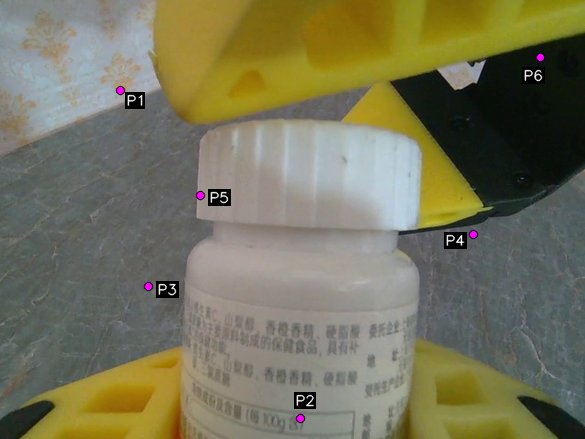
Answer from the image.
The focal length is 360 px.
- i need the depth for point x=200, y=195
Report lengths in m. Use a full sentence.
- Point x=200, y=195 lies at roughly 0.071 metres from the camera.
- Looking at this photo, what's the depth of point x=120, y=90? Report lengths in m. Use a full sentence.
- The z-distance from the camera to point x=120, y=90 is 0.493 metres.
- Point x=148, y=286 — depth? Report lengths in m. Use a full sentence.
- Relative to the camera, point x=148, y=286 sits at a depth of 0.308 metres.
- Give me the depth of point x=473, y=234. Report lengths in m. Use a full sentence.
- Point x=473, y=234 appears at a camera distance of 0.402 metres.
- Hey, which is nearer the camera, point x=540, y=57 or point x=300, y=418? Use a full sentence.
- From the camera's viewpoint, the closer of point x=540, y=57 and point x=300, y=418 is point x=300, y=418.
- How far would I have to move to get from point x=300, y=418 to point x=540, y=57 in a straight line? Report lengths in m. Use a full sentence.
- Taking depth into account, point x=300, y=418 and point x=540, y=57 are 0.106 metres apart.
